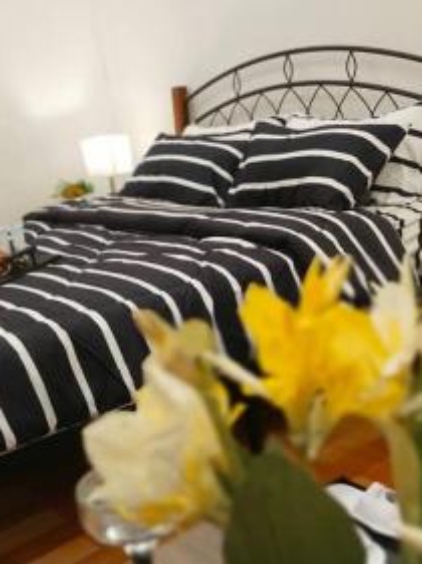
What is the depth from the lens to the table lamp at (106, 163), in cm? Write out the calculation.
Edge pixels: (110, 133), (110, 193)
Actual span across the view ≈ 30.1 cm
Span in pixels = 193 - 133 = 60 px
Focal length ≈ 730 px
Depth = focal length × actual span / span in pixels = 730 × 30.1 / 60 = 366.2 cm
